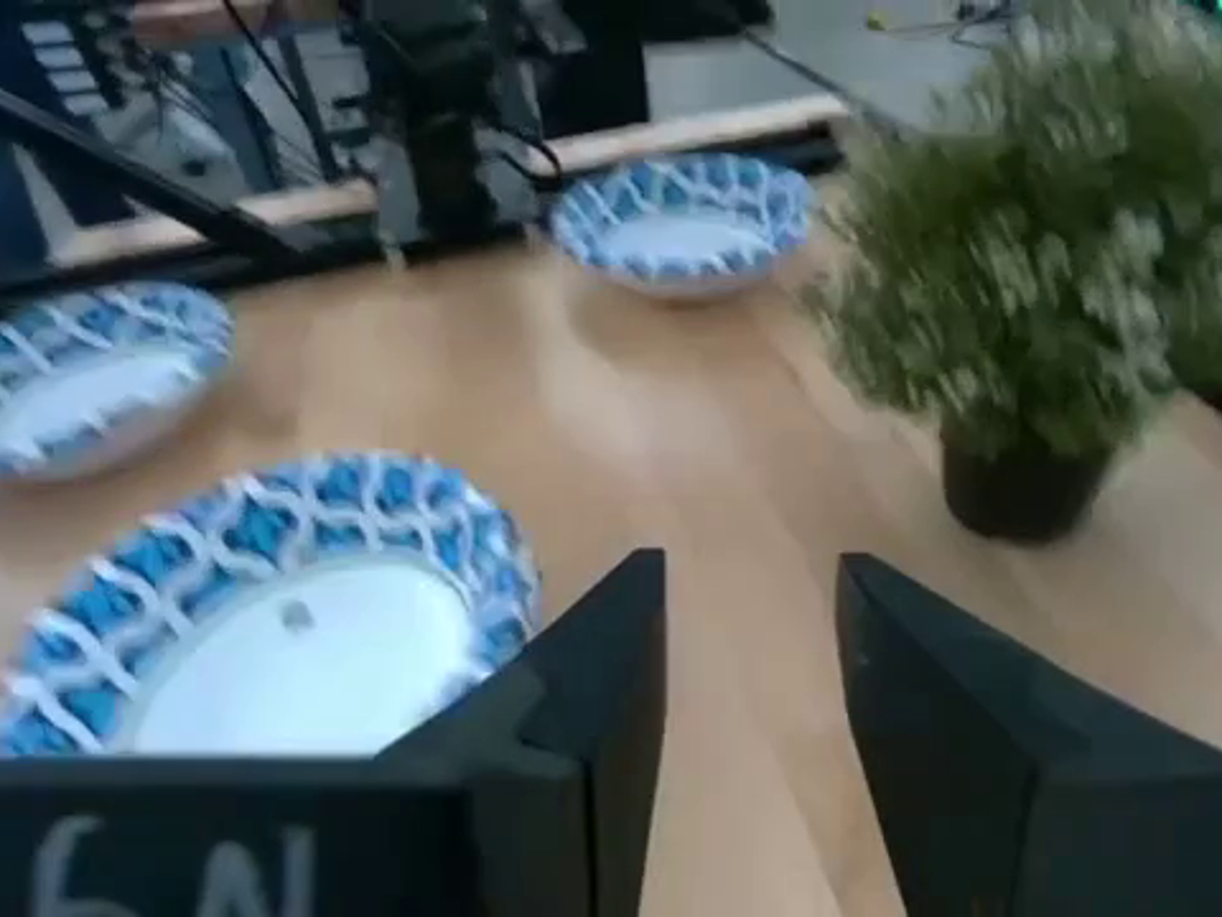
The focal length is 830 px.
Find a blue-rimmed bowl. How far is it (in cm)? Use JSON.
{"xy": [681, 225], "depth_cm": 61.1}
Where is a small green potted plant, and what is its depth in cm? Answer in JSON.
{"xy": [1111, 238], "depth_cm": 23.7}
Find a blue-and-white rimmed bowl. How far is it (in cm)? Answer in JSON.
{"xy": [304, 610], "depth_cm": 35.6}
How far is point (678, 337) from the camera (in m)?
0.525
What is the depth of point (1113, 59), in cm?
23.4
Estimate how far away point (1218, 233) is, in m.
0.245
